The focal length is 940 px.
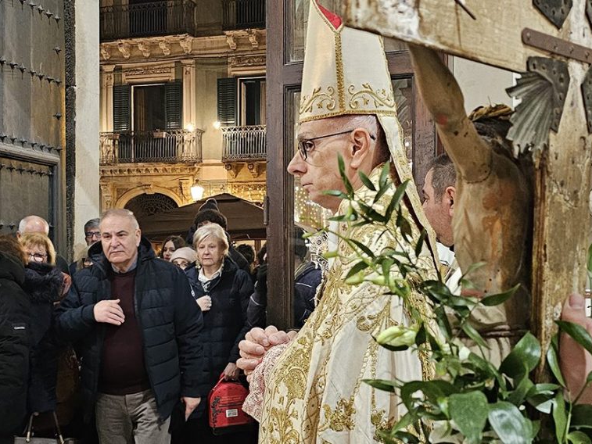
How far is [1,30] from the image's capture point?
22.0ft

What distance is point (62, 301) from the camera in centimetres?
510

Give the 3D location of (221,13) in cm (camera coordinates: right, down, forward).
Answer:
(-200, -561, 2518)

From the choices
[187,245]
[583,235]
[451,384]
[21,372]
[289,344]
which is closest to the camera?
[451,384]

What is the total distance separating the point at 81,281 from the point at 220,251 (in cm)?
102

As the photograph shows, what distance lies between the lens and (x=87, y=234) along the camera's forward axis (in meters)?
6.80

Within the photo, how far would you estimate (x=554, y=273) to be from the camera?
4.83 ft

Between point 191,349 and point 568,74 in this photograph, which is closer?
point 568,74

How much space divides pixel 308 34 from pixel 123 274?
2.79 metres

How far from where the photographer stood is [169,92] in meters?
25.0

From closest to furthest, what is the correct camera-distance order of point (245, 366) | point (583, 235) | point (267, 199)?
point (583, 235), point (245, 366), point (267, 199)

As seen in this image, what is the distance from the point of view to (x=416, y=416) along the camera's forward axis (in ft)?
4.17

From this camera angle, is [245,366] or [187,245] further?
[187,245]

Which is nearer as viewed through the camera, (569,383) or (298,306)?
(569,383)

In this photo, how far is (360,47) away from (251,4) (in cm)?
2317

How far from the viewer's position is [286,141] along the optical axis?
397 centimetres

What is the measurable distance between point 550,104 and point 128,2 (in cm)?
2634

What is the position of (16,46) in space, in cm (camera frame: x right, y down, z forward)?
(-205, -129, 686)

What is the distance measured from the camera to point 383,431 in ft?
4.56

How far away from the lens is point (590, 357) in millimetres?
1441

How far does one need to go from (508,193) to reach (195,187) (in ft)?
77.1

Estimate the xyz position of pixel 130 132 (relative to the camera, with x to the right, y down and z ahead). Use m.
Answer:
(-4.49, -2.43, 25.37)

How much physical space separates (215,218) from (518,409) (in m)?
5.37
